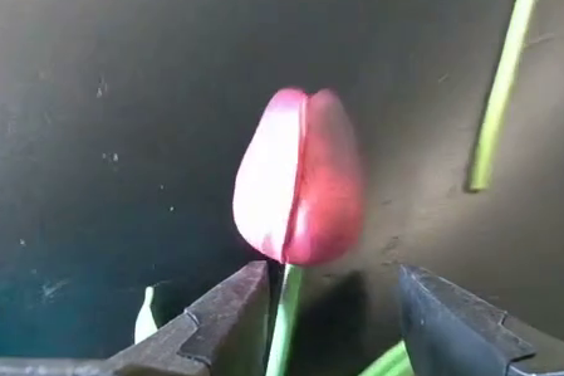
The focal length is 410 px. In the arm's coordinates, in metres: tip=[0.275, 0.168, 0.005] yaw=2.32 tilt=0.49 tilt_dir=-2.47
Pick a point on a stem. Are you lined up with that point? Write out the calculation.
Stem: pixel (276, 335)
Spot straight below the gripper: (333, 282)
Error right in the image: about -0.016 m
Error up in the image: about -0.015 m
Image right, in the arm's axes = (cos(yaw), sin(yaw)) = (cos(2.32), sin(2.32)) = (-0.681, 0.732)
Image up, in the arm's axes = (-sin(yaw), cos(yaw)) = (-0.732, -0.681)
Move = error right * image right + error up * image up = -0.016 * (-0.681, 0.732) + (-0.015) * (-0.732, -0.681) = (0.022, -0.001) m
Target = tip + move = (0.275, 0.168) + (0.022, -0.001) = (0.297, 0.167) m
Length of the move = sqrt(0.022^2 + (-0.001)^2) = 0.022 m
Lined up (within 0.02 m)? 0.022 >= 0.02, so no
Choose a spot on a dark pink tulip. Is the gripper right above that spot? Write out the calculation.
Dark pink tulip: pixel (298, 177)
Spot straight below the gripper: (333, 282)
Error right in the image: about -0.011 m
Error up in the image: about 0.024 m
Image right, in the arm's axes = (cos(yaw), sin(yaw)) = (cos(2.32), sin(2.32)) = (-0.681, 0.732)
Image up, in the arm's axes = (-sin(yaw), cos(yaw)) = (-0.732, -0.681)
Move = error right * image right + error up * image up = -0.011 * (-0.681, 0.732) + 0.024 * (-0.732, -0.681) = (-0.010, -0.024) m
Target = tip + move = (0.275, 0.168) + (-0.010, -0.024) = (0.265, 0.144) m
Length of the move = sqrt((-0.010)^2 + (-0.024)^2) = 0.026 m
Lined up (within 0.02 m)? 0.026 >= 0.02, so no
